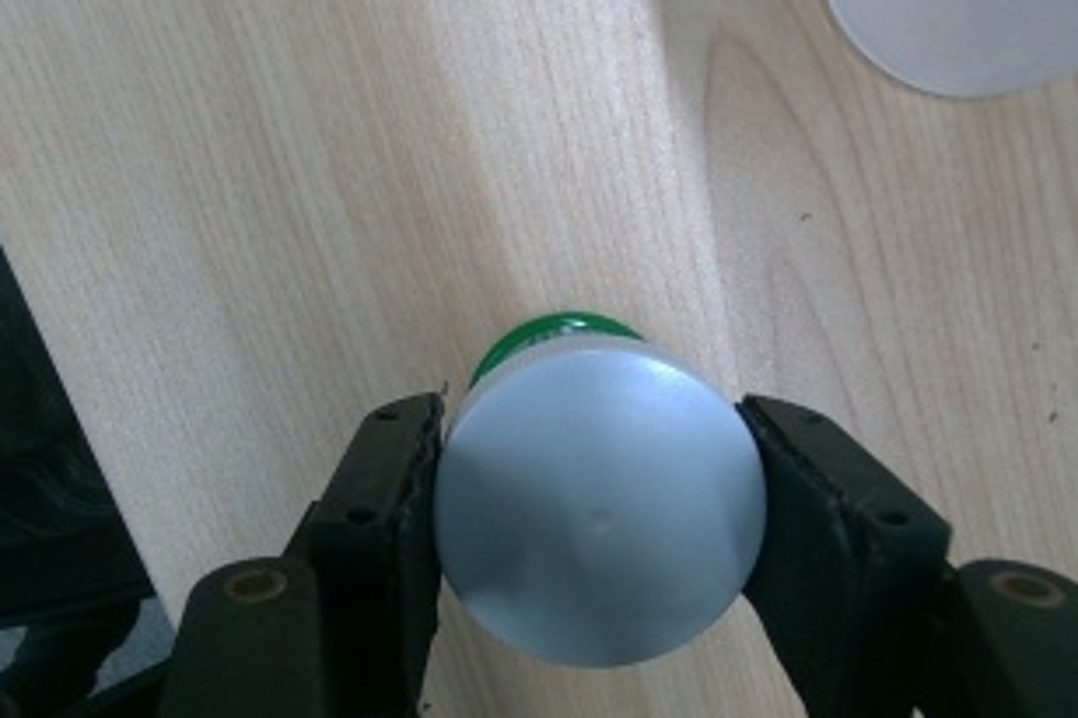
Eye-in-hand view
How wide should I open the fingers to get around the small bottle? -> 3.8 cm
